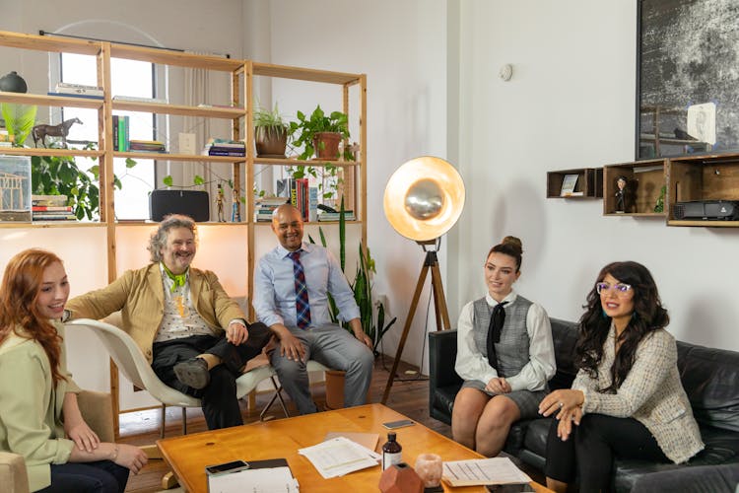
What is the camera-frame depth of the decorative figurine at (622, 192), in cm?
343.0
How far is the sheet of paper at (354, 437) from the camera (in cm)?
247.5
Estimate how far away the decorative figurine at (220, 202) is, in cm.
475.8
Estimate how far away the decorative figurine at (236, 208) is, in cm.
430.9
